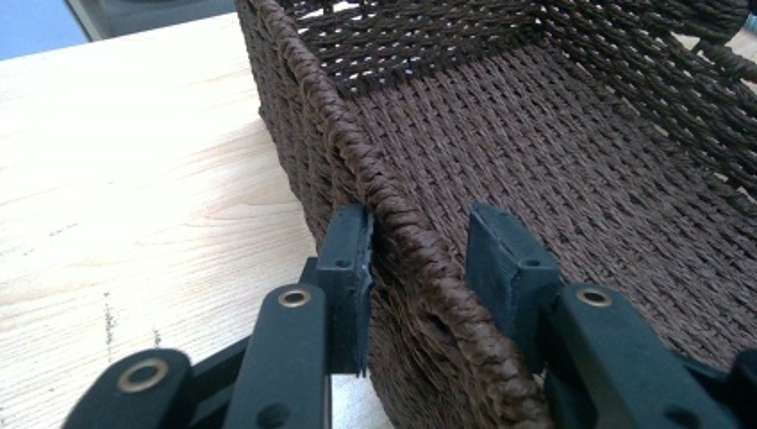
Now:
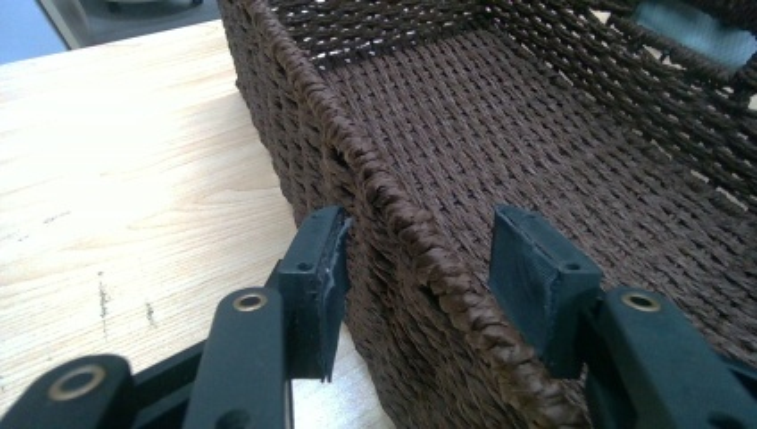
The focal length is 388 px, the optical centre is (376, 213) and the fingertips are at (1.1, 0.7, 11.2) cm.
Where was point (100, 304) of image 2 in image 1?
[106, 330]
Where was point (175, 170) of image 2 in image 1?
[188, 180]
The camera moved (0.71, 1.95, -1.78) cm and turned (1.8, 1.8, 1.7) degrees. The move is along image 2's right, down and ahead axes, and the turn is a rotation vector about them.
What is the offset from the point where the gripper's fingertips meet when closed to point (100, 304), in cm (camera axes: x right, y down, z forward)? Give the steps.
Match in image 1: (106, 330)
Lens distortion: small
With the camera's turn undone = (106, 330) rotated by (-1.8, -1.8, -1.7) degrees = (88, 355)
Parallax in y = 355 − 304 = 51 px
Pixels from centre = 355 − 213 = 142 px
Depth = (focal length × move down − pixels from centre × move ahead) / parallax = (388 × 1.95 − 142 × (-1.78)) / 51 = (756.6 − (-252.76)) / 51 = 1009.36 / 51 = 19.8 cm
Right of the camera ≈ -14.3 cm
Down from the camera ≈ 4.7 cm
From the fingertips = (right, down, depth) − fingertips = (-14.3, 4.7, 19.8) − (1.1, 0.7, 11.2) = (-15.4, 4.0, 8.6) cm
Is that point where the fingertips would close? no
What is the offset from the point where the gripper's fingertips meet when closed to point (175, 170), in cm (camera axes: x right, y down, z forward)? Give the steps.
Match in image 1: (188, 180)
Lens distortion: small
With the camera's turn undone = (188, 180) rotated by (-1.8, -1.8, -1.7) degrees = (172, 198)
Parallax in y = 198 − 170 = 28 px
Pixels from centre = 198 − 213 = -15 px
Depth = (focal length × move down − pixels from centre × move ahead) / parallax = (388 × 1.95 − (-15) × (-1.78)) / 28 = (756.6 − 26.7) / 28 = 729.9 / 28 = 26.1 cm
Right of the camera = (x − centre x) × depth / focal length = (175 − 376) × 26.1 / 388 = -13.5 cm
Down from the camera = (y − centre y) × depth / focal length = (170 − 213) × 26.1 / 388 = -2.9 cm
From the fingertips = (right, down, depth) − fingertips = (-13.5, -2.9, 26.1) − (1.1, 0.7, 11.2) = (-14.6, -3.6, 14.9) cm
Is that point where the fingertips would close? no
